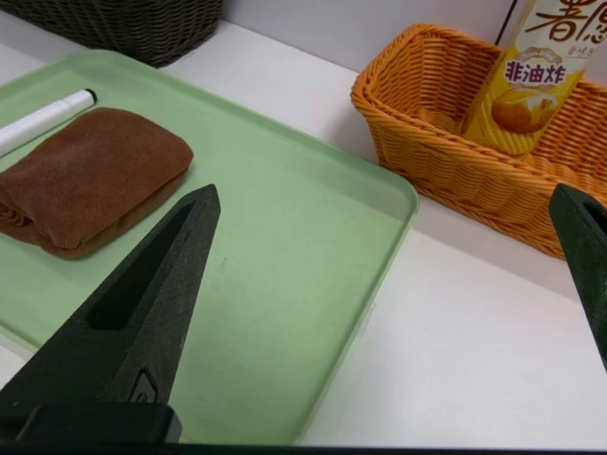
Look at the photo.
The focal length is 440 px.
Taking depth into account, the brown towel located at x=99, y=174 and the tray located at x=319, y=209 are 0.163 meters apart.
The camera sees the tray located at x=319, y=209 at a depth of 0.365 meters.
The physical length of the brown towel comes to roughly 0.126 meters.
